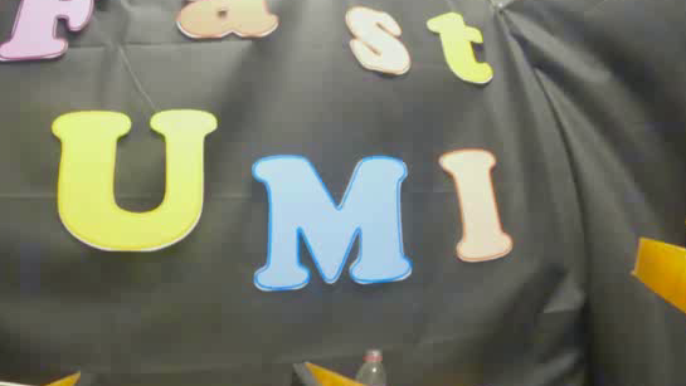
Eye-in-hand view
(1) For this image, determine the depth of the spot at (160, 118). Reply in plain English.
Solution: The distance between the lens and the spot at (160, 118) is 78.2 cm.
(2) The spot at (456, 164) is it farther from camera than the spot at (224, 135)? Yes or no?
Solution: Yes.
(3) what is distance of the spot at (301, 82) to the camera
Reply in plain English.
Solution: The camera's distance to the spot at (301, 82) comes out to 94.7 cm.
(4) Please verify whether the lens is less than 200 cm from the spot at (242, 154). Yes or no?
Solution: Yes.
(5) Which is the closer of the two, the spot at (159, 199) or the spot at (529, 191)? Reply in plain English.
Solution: Between the spot at (529, 191) and the spot at (159, 199), the nearer to the camera turns out to be the spot at (159, 199).
